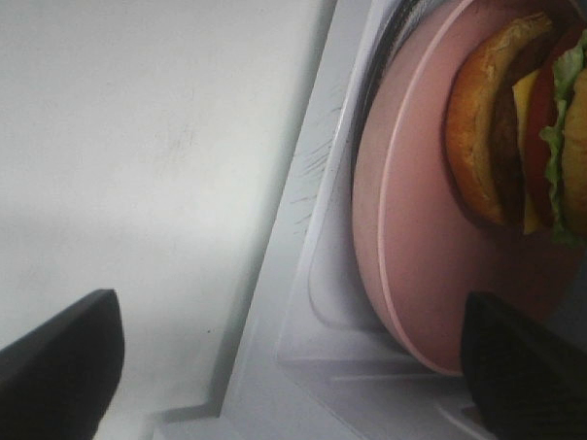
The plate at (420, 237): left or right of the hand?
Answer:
right
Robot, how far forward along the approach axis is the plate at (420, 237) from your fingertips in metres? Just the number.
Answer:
0.128
